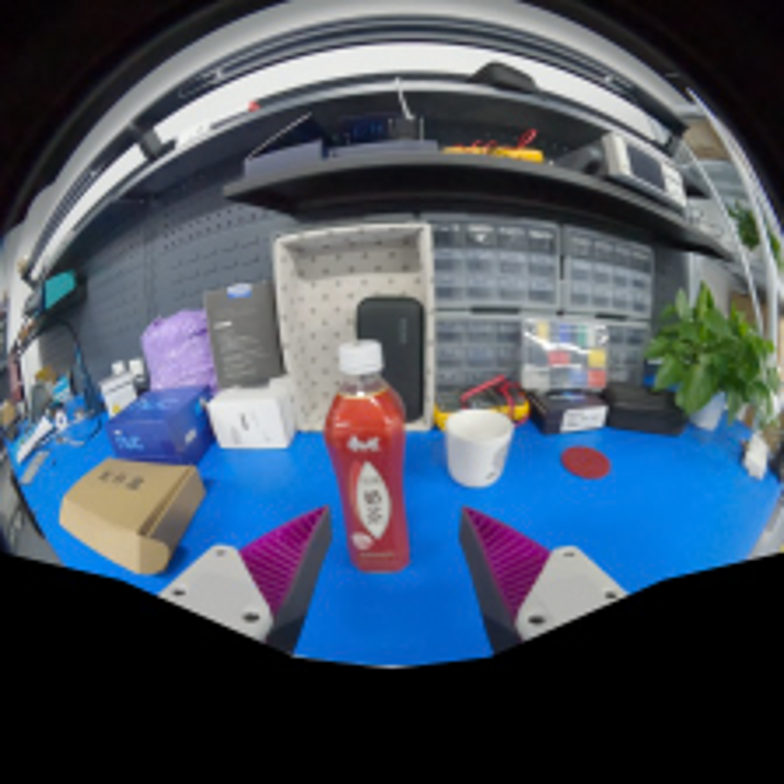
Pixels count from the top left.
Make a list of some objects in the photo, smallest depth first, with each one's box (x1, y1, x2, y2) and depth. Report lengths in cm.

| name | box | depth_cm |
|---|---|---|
| red juice bottle | [326, 340, 410, 574] | 20.5 |
| blue box | [105, 385, 214, 466] | 38.4 |
| red round coaster | [560, 448, 609, 480] | 40.1 |
| white paper cup | [444, 410, 514, 486] | 42.4 |
| black power bank | [357, 298, 424, 424] | 47.0 |
| white box | [206, 378, 294, 448] | 48.7 |
| clear plastic drawer cabinet | [564, 228, 654, 318] | 49.7 |
| dark gray box | [203, 280, 284, 388] | 51.2 |
| clear plastic drawer cabinet | [430, 220, 560, 308] | 51.6 |
| white box | [273, 224, 434, 430] | 52.0 |
| purple plastic bag | [140, 312, 217, 392] | 52.1 |

